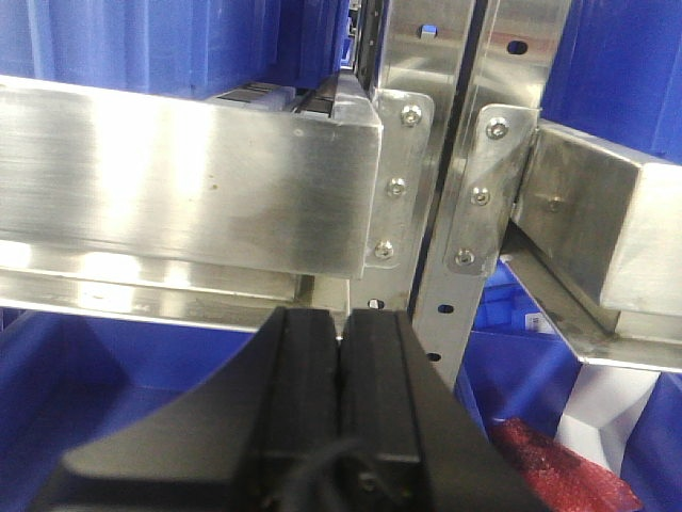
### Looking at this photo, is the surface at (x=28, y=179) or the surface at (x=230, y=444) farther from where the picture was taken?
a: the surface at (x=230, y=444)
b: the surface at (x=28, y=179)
b

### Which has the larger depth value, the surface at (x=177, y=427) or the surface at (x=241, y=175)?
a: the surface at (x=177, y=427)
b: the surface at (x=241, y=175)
b

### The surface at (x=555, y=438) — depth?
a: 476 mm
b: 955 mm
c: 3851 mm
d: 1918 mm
b

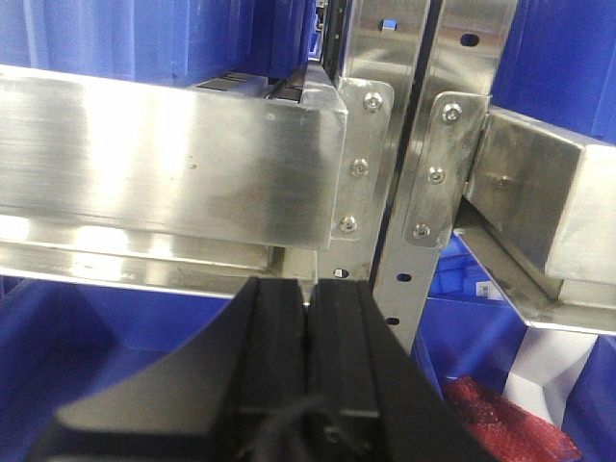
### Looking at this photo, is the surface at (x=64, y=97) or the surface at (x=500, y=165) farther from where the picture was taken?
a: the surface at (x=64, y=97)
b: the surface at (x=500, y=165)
b

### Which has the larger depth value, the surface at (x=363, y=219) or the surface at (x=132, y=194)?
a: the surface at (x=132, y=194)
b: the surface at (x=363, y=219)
b

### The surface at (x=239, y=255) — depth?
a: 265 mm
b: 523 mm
a

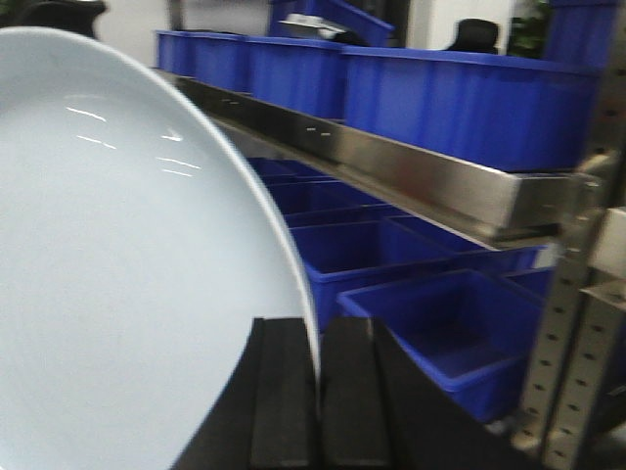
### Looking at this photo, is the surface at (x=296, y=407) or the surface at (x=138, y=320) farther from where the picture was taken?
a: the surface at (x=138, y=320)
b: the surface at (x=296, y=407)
a

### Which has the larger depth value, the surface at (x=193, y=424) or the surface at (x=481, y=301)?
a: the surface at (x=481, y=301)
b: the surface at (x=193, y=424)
a

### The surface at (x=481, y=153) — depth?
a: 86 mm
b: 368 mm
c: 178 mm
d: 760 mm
d

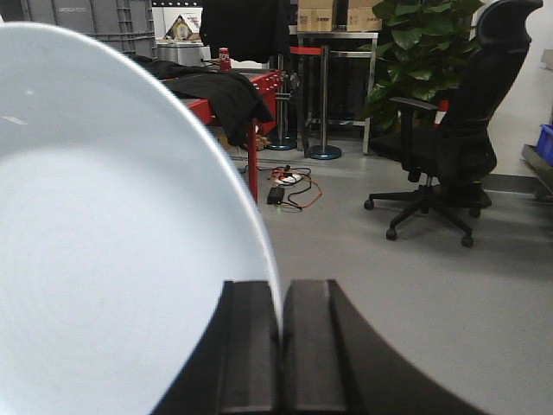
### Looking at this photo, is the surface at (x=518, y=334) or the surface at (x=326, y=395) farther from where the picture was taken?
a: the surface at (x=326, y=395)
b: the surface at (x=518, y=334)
b

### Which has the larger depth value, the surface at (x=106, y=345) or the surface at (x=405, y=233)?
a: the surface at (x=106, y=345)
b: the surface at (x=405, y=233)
b

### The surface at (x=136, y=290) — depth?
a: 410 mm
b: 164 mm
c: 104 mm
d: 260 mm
b

